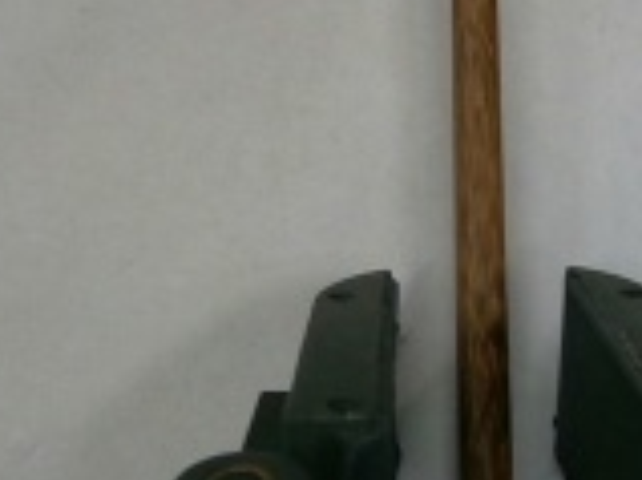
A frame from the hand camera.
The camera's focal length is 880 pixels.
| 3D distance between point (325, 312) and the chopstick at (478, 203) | 3.1 cm. |
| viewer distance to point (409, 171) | 11.6 cm. |
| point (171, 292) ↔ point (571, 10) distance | 6.6 cm. |
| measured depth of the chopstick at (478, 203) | 11.0 cm. |
